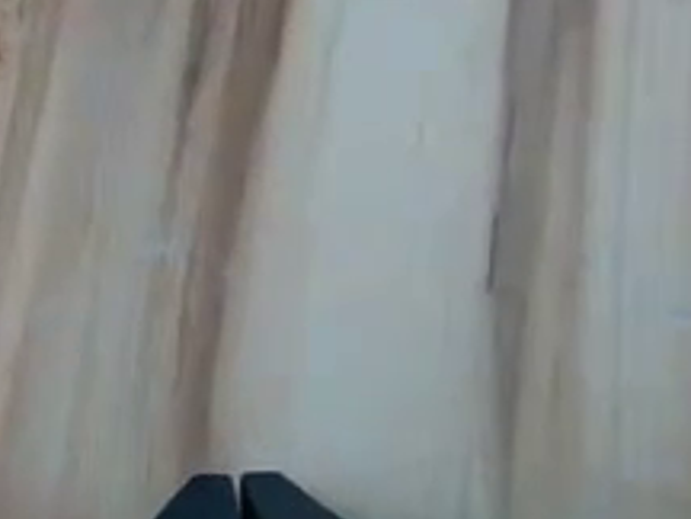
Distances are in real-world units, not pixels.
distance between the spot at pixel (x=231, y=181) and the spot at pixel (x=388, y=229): 1.8 centimeters
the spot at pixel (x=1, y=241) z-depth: 11.9 centimeters
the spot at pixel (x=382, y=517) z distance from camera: 10.4 centimeters
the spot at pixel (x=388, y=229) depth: 11.4 centimeters
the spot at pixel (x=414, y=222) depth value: 11.4 centimeters
